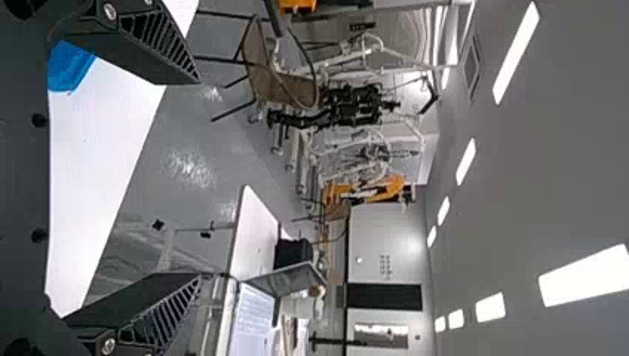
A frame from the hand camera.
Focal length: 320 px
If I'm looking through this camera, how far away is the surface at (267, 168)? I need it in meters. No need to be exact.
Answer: 3.5
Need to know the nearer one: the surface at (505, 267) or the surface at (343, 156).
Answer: surface at (505, 267)
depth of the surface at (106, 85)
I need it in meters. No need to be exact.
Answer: 0.5
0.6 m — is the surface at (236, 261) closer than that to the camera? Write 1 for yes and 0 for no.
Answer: 0
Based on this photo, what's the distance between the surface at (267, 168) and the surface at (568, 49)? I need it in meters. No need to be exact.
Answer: 3.0
